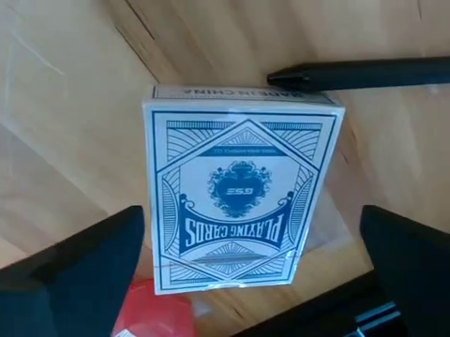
The forward distance from the fingertips along the tool axis to the blue playing-card box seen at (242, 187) is 0.006m.
Aligning the claw with the black pen in the tool frame takes 0.050m right and 0.051m up.
The fingertips would come level with the black pen after a forward move of 0.018m.
The alignment correction needed for the blue playing-card box in the gripper's frame is 0.005m left and 0.010m up.
